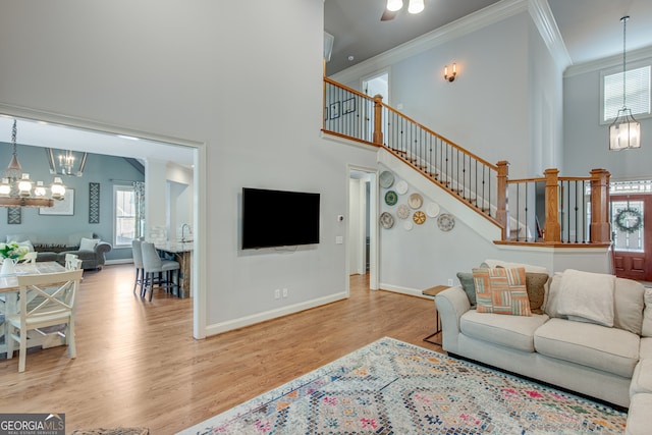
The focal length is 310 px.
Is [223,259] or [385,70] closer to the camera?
[223,259]

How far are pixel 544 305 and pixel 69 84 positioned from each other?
5.10m

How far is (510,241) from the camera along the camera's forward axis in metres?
4.79

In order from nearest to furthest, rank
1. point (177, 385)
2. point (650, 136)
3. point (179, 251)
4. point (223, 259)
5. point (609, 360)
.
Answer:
point (609, 360)
point (177, 385)
point (223, 259)
point (179, 251)
point (650, 136)

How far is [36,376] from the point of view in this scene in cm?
287

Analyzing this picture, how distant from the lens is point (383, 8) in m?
6.05

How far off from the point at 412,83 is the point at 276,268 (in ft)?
18.2

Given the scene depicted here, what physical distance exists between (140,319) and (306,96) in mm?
4157

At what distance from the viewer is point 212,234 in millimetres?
3879

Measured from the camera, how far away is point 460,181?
6512 millimetres

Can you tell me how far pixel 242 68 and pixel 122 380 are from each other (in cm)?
376

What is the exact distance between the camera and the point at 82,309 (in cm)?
497

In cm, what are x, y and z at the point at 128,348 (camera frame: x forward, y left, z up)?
(349, 219, -146)

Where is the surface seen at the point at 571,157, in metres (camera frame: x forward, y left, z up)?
(8.05, -6.29, 1.54)

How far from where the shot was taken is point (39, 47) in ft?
9.11

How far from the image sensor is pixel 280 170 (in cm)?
461

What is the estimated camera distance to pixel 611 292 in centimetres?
280

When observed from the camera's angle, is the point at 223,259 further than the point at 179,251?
No

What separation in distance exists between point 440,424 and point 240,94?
163 inches

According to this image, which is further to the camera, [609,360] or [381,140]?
[381,140]

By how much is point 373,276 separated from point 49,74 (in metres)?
5.51

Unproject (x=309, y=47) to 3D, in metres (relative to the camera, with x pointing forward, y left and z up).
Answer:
(4.98, 0.27, 2.71)

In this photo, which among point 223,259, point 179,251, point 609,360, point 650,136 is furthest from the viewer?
point 650,136
